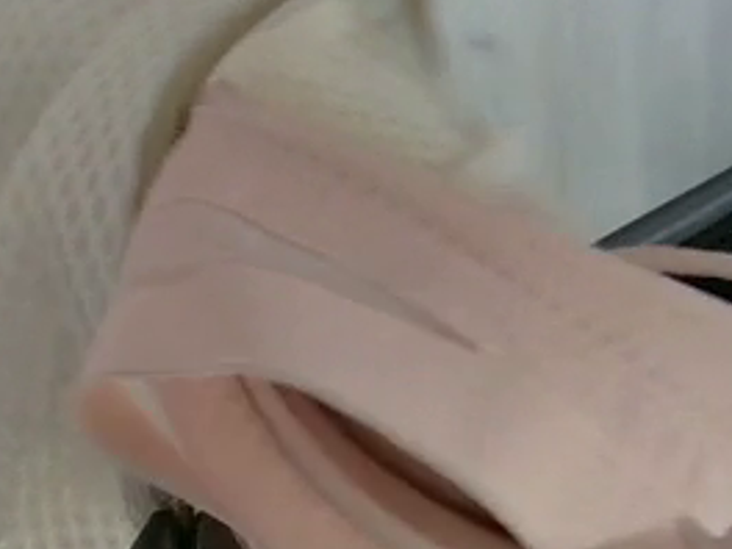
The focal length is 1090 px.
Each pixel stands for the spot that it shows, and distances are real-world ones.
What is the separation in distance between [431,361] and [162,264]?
1.49 inches

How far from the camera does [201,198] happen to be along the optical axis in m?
0.150

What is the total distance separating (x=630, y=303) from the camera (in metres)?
0.150

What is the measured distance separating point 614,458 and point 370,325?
0.036m

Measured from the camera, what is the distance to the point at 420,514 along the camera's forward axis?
14.4cm

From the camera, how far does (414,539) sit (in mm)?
143

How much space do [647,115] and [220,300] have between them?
0.374 metres

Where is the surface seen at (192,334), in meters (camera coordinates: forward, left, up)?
(0.140, 0.023, -0.008)

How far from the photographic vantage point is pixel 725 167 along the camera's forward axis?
55.1cm

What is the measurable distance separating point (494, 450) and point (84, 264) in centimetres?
6.7

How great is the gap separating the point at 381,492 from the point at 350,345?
20 millimetres

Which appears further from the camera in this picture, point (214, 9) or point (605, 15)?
point (605, 15)

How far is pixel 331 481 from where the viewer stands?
14.1 centimetres

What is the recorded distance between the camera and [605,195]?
18.43 inches

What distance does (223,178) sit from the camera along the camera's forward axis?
0.497 ft

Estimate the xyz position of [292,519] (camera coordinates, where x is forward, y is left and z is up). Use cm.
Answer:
(14.2, 1.0, -3.2)

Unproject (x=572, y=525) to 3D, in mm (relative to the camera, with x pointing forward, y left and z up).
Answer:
(145, -27, -33)

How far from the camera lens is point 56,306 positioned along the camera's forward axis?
0.164 meters
